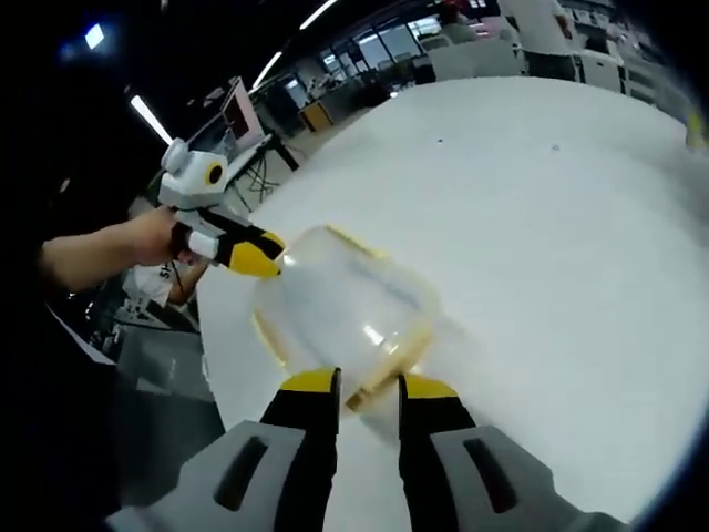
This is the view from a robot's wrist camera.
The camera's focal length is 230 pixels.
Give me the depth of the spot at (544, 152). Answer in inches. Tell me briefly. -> The spot at (544, 152) is at a depth of 9.2in.
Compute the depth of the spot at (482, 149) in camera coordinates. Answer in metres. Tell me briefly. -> Seen from the camera, the spot at (482, 149) lies at a depth of 0.305m.
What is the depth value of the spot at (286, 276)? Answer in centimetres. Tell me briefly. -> The camera is separated from the spot at (286, 276) by 22.0cm.
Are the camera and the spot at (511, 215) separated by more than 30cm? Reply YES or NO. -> NO
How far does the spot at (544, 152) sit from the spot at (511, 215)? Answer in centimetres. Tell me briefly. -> A straight line from the spot at (511, 215) to the spot at (544, 152) would be 15.6cm long.
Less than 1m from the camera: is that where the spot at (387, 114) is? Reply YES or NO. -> YES
